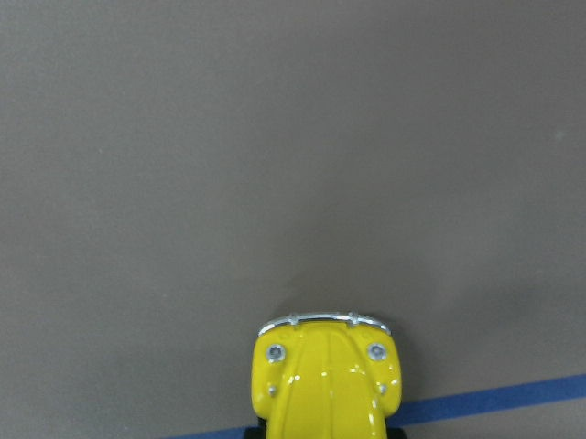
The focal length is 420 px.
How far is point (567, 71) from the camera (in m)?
0.142
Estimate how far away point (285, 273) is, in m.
0.153
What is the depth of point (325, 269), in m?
0.153
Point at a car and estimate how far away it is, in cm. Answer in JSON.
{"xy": [326, 377], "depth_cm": 12.5}
